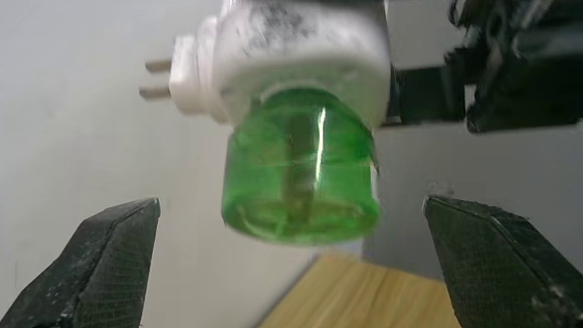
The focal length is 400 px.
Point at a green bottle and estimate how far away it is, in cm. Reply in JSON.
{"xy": [300, 164], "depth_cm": 9.0}
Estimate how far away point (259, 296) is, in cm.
41.3
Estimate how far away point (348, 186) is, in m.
0.092
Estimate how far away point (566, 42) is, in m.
0.098
